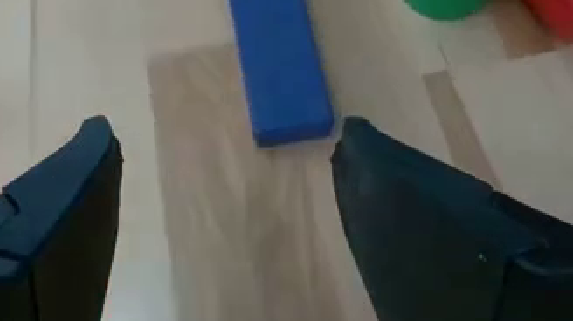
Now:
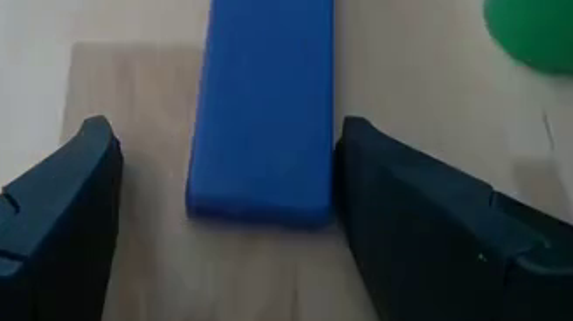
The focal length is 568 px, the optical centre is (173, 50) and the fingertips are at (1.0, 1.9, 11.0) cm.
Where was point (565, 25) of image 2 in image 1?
out of view
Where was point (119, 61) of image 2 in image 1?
[177, 62]
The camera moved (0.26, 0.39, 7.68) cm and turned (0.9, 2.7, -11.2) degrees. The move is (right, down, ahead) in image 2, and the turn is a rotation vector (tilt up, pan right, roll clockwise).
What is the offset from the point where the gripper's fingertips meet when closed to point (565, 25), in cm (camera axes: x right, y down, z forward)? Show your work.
In image 1: out of view, so can't triangulate
Depth ≈ 10.7 cm
Right of the camera = (x - centre x) · depth / focal length = (565 - 173) · 10.7 / 568 = 7.4 cm
Down from the camera = (y - centre y) · depth / focal length = (25 - 50) · 10.7 / 568 = -0.5 cm
Offset = (right, down, depth) - fingertips = (7.4, -0.5, 10.7) - (1.0, 1.9, 11.0) = (6.4, -2.4, -0.3) cm
Between the fingers? no
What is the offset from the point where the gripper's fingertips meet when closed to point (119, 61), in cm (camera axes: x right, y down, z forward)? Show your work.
In image 1: (177, 62)
Lens distortion: small
Without the rotation = (177, 62) rotated by (-0.9, -2.7, 11.2) degrees = (147, 69)
Parallax in x = 147 - 119 = 28 px
Pixels from centre = 147 - 173 = -26 px
Depth = (focal length · move right - pixels from centre · move ahead) / parallax = (568 · 0.26 - (-26) · 7.68) / 28 = (147.68 - (-199.68)) / 28 = 347.36 / 28 = 12.4 cm
Right of the camera = (x - centre x) · depth / focal length = (119 - 173) · 12.4 / 568 = -1.2 cm
Down from the camera = (y - centre y) · depth / focal length = (61 - 50) · 12.4 / 568 = 0.2 cm
Offset = (right, down, depth) - fingertips = (-1.2, 0.2, 12.4) - (1.0, 1.9, 11.0) = (-2.2, -1.7, 1.4) cm
Between the fingers? no
